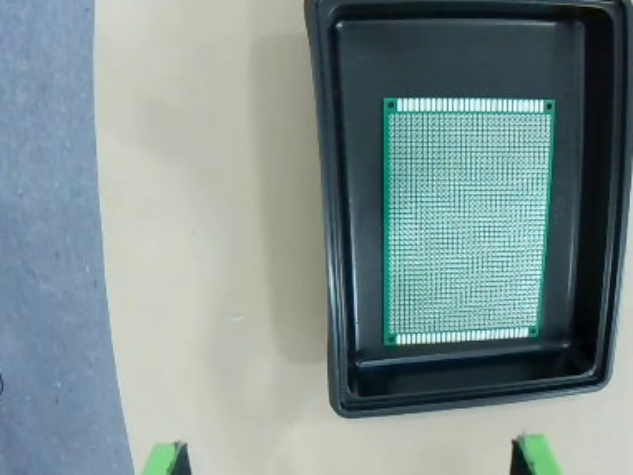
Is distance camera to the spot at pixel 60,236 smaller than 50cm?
No.
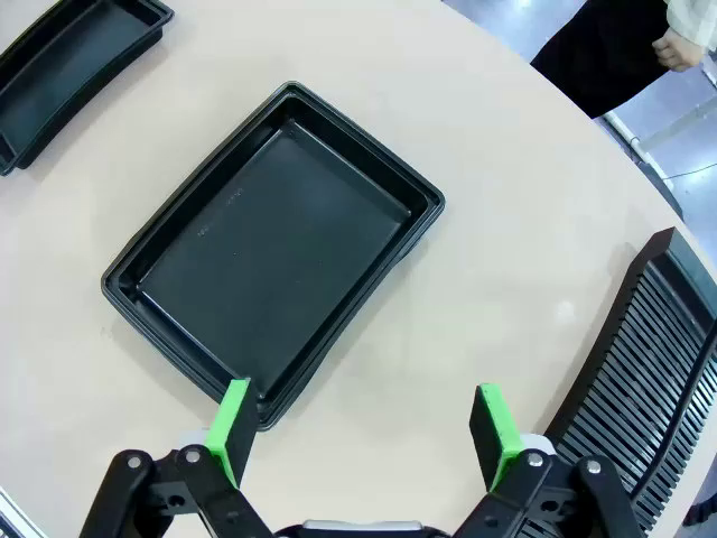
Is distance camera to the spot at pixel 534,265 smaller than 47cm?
Yes.
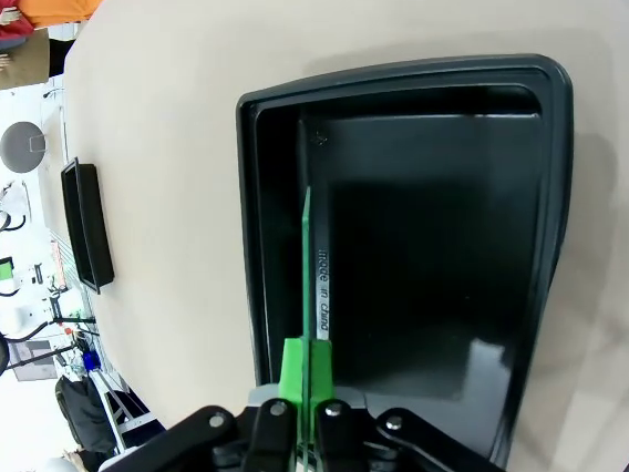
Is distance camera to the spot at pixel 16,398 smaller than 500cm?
Yes.
